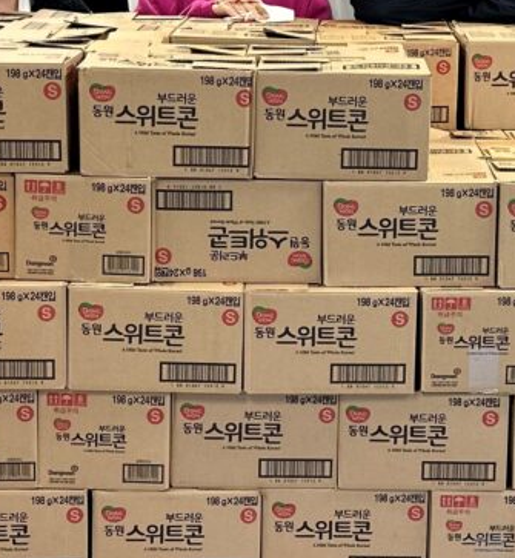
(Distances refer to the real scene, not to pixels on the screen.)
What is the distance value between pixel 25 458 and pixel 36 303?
0.24 meters

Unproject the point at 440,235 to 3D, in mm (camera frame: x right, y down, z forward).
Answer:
(260, -61, 1950)

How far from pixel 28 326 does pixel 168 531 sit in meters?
0.37

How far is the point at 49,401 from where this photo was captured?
78.8 inches

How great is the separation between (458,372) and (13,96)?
29.3 inches

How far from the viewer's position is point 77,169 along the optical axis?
1980 millimetres

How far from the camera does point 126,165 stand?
6.41 ft

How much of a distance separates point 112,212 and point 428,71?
0.49 metres

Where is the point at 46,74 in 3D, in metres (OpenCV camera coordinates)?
(-0.29, -0.29, 1.94)

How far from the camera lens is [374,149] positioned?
195 cm

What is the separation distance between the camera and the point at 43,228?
197 cm

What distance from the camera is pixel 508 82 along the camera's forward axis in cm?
225

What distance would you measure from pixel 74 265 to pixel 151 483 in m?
0.34

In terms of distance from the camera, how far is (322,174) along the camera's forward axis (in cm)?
195

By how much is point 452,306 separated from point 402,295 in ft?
0.24

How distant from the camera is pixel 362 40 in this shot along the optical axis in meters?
2.28

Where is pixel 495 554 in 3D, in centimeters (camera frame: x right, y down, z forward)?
(35, 41, 204)

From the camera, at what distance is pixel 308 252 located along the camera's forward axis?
1.97 meters
